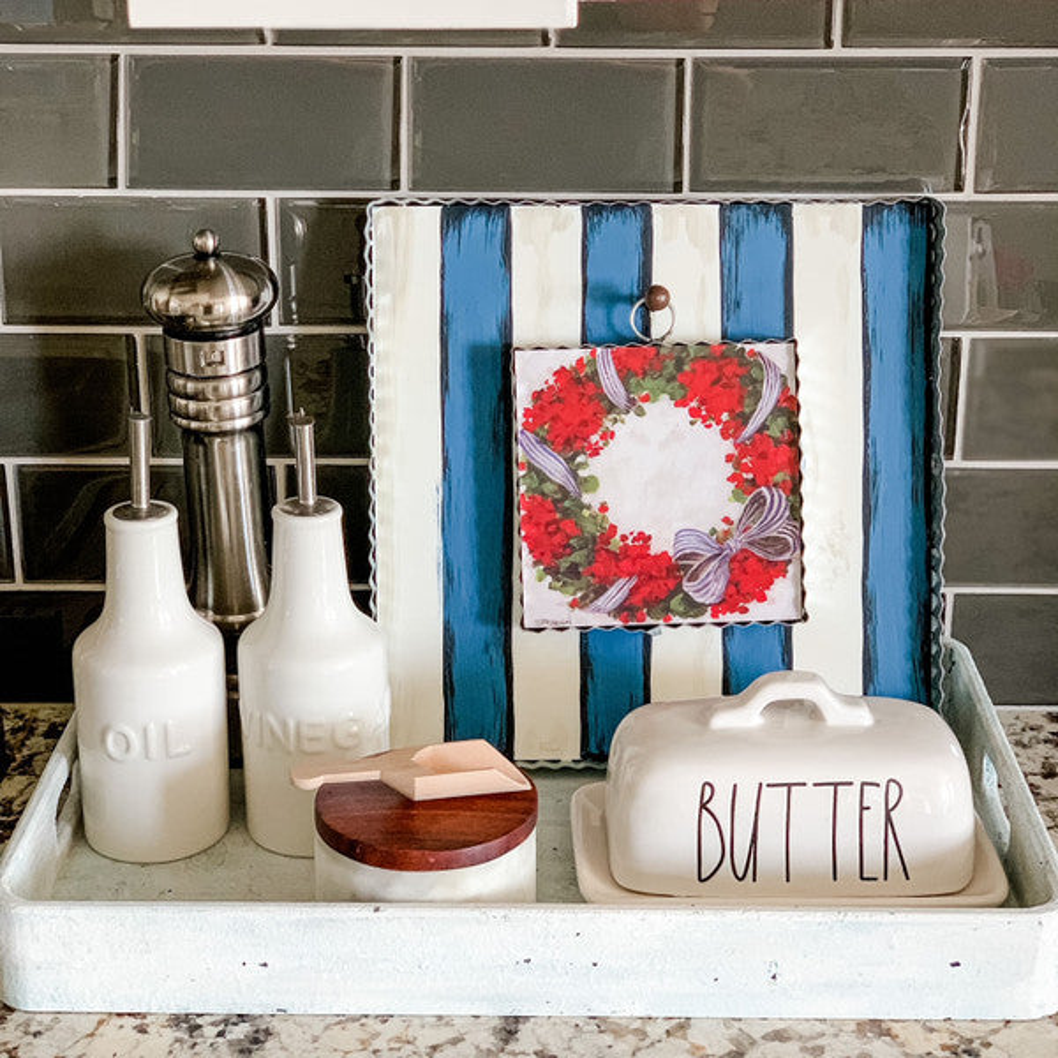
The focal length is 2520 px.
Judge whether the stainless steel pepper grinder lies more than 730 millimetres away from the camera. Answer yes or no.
Yes
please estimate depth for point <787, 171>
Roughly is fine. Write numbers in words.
One thousand one hundred seventy-five millimetres
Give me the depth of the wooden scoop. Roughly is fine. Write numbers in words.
One thousand thirty-three millimetres
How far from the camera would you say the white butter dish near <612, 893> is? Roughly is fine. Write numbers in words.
One thousand forty-two millimetres
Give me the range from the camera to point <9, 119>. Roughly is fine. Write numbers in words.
One thousand one hundred sixty-nine millimetres
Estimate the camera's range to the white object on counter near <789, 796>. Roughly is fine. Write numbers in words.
One thousand thirty-seven millimetres
